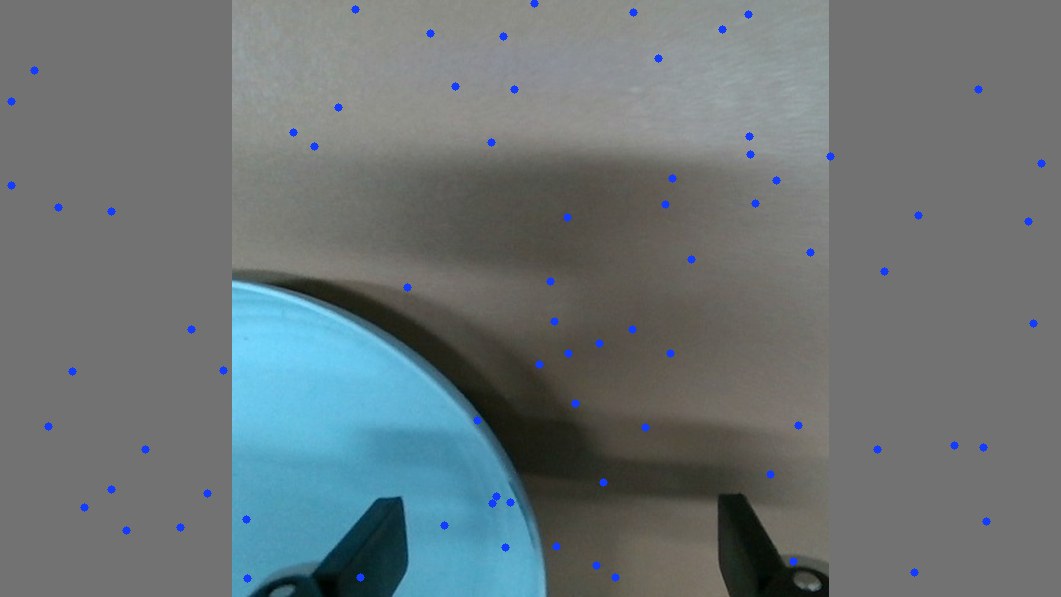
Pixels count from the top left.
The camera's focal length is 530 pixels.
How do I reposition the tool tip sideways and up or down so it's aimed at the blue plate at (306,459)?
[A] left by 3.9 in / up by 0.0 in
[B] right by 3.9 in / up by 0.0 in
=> [A] left by 3.9 in / up by 0.0 in
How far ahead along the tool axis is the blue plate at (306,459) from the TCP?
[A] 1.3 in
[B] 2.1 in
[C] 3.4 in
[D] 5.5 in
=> [A] 1.3 in
